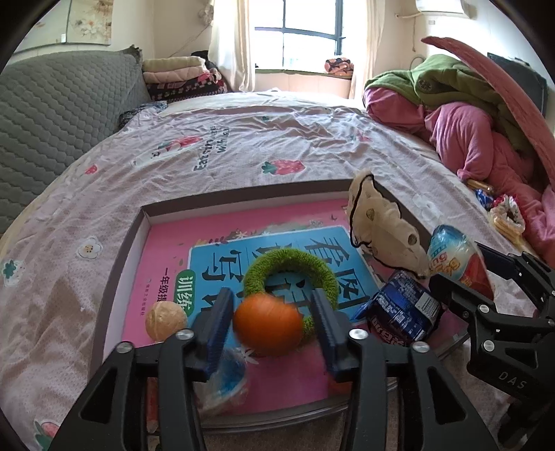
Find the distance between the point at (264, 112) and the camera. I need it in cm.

61.5

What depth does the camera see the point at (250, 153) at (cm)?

38.4

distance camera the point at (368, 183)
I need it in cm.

15.4

